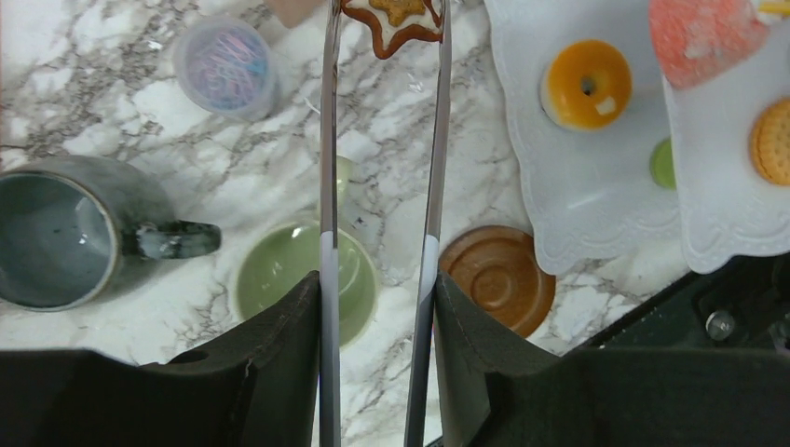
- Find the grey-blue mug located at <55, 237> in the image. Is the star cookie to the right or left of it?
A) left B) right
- B)
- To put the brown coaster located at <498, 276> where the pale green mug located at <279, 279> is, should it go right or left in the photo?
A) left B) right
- A)
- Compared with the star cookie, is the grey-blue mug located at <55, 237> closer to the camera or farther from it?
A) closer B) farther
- B)
